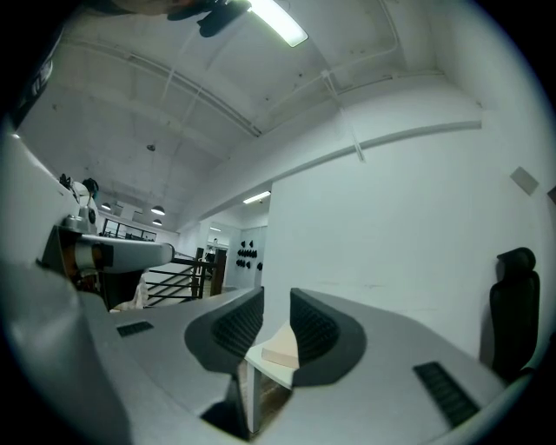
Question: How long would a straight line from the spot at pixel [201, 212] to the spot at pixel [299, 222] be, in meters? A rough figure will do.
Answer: 3.27

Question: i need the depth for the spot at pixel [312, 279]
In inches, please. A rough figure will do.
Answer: 37

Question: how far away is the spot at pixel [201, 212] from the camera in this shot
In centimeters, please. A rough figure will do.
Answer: 340

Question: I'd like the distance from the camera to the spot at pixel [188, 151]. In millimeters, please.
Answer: 2990

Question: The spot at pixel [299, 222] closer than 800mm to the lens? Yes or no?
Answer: no

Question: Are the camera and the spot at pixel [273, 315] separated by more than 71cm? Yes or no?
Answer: yes

